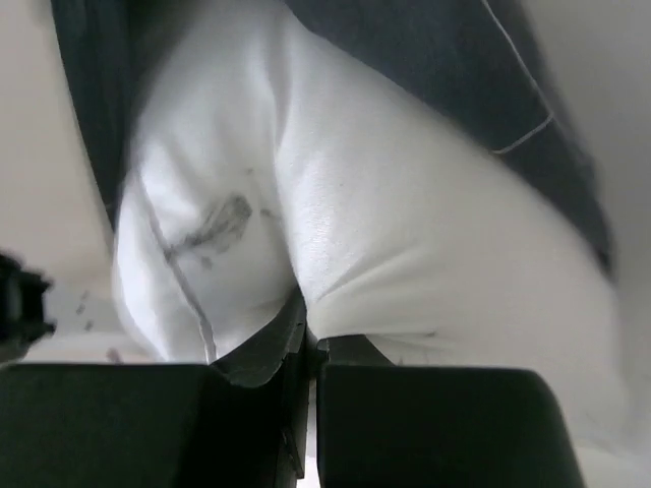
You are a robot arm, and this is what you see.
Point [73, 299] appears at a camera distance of 409 millimeters.
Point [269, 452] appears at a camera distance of 62 millimeters.
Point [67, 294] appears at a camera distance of 407 millimeters.
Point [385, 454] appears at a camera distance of 29 millimeters.
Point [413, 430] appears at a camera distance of 30 millimeters.
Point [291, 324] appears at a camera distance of 102 millimeters.
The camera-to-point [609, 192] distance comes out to 266 millimeters.
